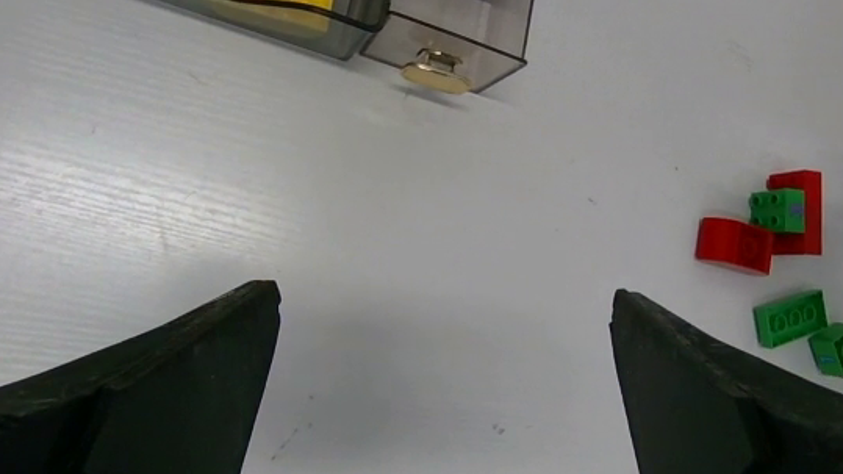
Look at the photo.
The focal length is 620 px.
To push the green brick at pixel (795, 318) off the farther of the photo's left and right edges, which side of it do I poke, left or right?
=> right
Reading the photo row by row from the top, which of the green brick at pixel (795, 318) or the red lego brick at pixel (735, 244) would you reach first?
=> the red lego brick
